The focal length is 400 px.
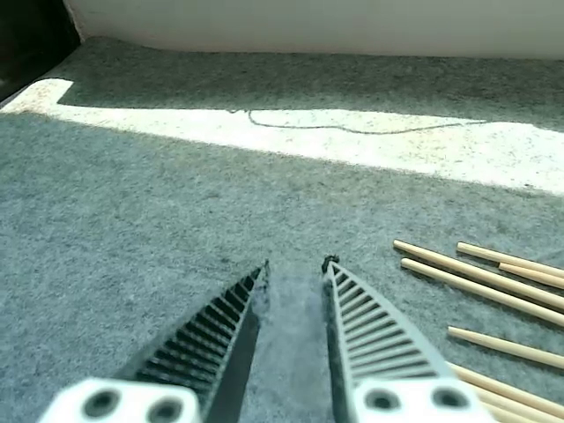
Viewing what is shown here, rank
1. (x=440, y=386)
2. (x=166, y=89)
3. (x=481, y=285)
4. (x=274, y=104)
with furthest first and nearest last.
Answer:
1. (x=166, y=89)
2. (x=274, y=104)
3. (x=481, y=285)
4. (x=440, y=386)

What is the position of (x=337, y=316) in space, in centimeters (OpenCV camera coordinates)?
(1.5, 2.8, 10.7)

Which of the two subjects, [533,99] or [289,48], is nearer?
[533,99]

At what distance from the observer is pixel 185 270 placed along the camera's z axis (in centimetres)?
26.0

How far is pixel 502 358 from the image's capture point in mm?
197

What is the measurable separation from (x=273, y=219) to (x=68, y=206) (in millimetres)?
170

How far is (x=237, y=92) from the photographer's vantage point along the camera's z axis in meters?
0.412

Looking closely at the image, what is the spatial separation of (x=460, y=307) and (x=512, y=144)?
0.515 ft

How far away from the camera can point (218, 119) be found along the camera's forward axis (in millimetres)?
382

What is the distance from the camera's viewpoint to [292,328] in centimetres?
22.2

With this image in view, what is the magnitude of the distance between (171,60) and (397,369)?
48.1cm

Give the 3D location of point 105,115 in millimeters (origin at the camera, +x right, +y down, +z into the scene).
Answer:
(-183, -100, 414)

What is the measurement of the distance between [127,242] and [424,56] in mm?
344

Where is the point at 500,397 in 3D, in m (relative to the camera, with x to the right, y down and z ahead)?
(0.100, 0.085, 0.182)

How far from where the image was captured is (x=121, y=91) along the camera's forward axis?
1.459 feet

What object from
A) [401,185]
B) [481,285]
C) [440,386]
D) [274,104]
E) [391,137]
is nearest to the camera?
[440,386]

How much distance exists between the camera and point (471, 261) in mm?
237

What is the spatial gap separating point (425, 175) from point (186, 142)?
208 mm

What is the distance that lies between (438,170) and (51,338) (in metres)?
0.280

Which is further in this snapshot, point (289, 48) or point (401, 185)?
point (289, 48)

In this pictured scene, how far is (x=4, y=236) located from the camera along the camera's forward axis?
30.3cm

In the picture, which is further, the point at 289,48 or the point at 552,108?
the point at 289,48

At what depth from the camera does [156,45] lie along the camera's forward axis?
0.520 metres
